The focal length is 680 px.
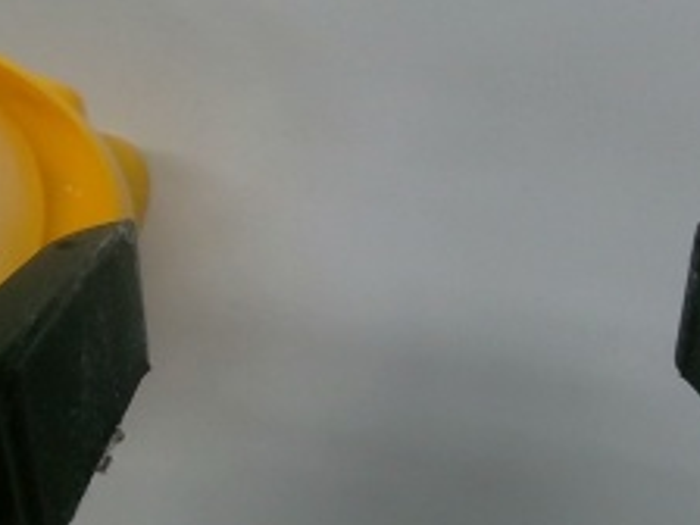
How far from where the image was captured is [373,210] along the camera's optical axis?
0.545 feet

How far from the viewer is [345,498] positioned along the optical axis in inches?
6.56

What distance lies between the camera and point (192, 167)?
173mm

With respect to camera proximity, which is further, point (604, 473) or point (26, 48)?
point (26, 48)

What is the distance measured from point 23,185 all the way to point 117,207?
0.063 feet

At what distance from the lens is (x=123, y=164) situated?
0.538 ft

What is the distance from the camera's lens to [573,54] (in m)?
0.160

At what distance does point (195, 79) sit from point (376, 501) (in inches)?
4.50

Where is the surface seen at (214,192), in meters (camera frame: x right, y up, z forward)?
(-0.034, 0.018, 0.172)

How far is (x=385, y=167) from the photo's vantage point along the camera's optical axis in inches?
6.53

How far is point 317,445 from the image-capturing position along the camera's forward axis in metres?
0.168

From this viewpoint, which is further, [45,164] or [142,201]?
[142,201]

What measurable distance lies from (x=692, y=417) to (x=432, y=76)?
100 mm

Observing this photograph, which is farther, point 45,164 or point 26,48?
point 26,48

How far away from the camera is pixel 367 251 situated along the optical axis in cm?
16.6

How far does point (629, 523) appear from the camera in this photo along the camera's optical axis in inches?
6.18

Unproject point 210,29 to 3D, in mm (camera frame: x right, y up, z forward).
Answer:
(-36, 60, 173)

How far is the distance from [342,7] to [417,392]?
97mm

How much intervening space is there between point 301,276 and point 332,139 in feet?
0.115

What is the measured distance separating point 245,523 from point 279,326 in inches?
1.92

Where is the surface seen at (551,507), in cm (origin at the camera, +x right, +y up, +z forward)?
(4.7, -5.7, 16.0)
